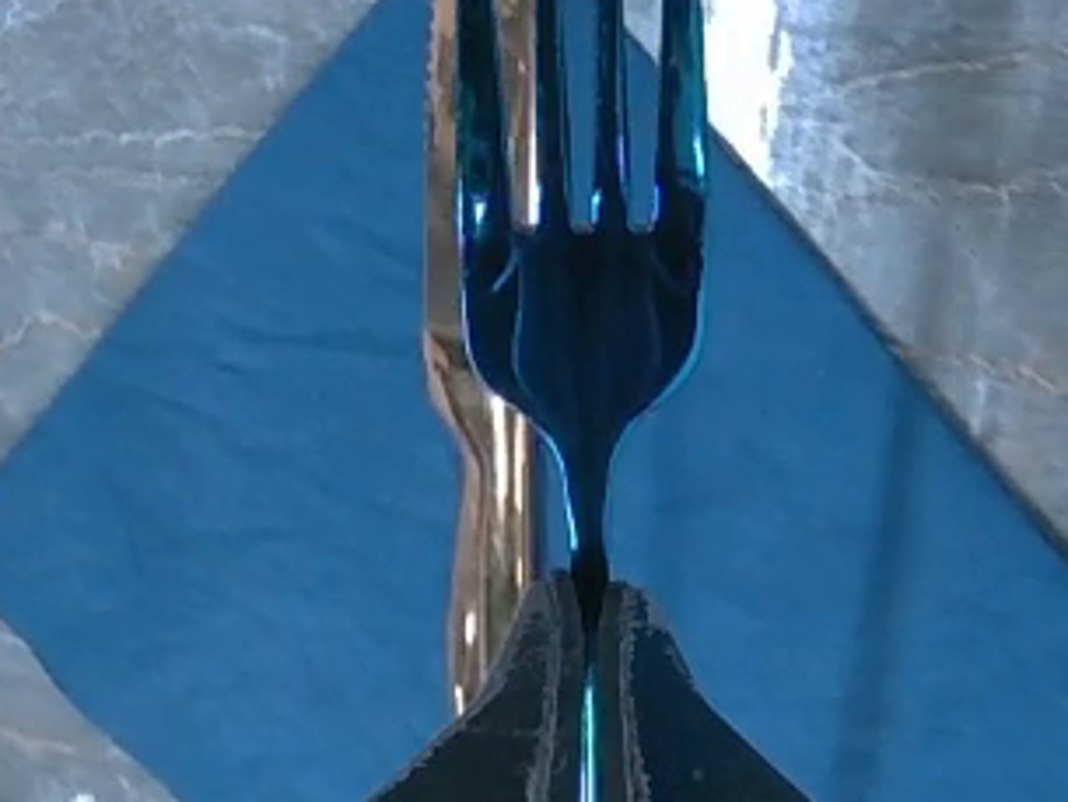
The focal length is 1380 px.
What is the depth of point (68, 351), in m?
0.263
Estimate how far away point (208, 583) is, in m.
0.273
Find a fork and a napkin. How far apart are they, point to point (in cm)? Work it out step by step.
Fork: at (576, 295), depth ≈ 13.1 cm
Napkin: at (211, 537), depth ≈ 26.7 cm
Offset across the image ≈ 8.2 cm
Depth offset = 26.7 - 13.1 = 13.6 cm
Straight-line distance = √(offset across the image² + depth offset²) = √(8.2² + 13.6²) = 15.9 cm
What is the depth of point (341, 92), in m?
0.214
